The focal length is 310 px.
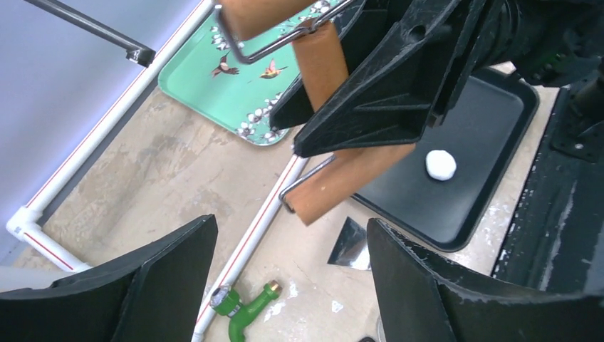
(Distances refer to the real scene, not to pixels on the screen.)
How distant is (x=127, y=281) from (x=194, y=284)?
0.05 m

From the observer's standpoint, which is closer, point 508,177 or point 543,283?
point 543,283

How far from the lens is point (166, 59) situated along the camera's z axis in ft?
2.07

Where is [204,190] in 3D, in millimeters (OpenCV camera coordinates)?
(-183, 30, 544)

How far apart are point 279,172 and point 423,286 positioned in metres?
0.47

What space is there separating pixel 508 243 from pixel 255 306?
0.40 meters

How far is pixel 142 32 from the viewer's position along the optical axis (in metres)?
0.59

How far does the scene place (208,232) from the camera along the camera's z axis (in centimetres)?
13.8

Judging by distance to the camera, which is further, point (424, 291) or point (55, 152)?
point (55, 152)

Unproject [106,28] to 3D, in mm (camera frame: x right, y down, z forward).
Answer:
(-205, -149, 310)

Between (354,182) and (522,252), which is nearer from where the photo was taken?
(354,182)

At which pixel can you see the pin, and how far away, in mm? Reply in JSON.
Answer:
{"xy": [349, 178], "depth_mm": 217}

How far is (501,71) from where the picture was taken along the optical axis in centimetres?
56.2

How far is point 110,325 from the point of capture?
0.07 m

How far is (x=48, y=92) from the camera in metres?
0.50

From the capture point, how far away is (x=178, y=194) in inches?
21.52

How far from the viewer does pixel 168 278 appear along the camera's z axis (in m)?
0.10

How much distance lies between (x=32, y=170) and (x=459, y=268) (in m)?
0.69
